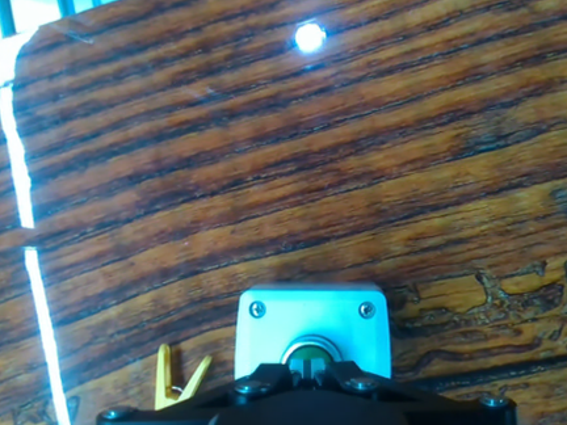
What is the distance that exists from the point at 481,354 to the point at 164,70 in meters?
0.26

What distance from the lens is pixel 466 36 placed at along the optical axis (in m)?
0.35

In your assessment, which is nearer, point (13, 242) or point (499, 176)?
point (499, 176)

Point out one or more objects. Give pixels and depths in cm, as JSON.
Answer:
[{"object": "box", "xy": [314, 331], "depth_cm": 27.9}]

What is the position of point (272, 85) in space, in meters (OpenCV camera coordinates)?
(-0.007, -0.078, 0.367)

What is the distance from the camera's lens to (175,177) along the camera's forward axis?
1.216ft

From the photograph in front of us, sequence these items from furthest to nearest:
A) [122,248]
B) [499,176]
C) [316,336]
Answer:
[122,248] > [499,176] > [316,336]

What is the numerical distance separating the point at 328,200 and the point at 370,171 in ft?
0.10

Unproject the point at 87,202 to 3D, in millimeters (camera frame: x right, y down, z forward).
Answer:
(-121, -6, 376)

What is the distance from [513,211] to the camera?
1.137ft

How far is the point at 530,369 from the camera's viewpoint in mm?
340

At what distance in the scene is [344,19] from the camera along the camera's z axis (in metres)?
0.36

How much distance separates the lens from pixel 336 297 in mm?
279

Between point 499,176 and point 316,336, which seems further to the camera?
point 499,176

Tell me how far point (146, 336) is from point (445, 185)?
0.20 meters

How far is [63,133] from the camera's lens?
1.248 feet

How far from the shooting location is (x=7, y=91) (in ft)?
1.27

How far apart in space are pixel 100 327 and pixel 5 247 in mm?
78
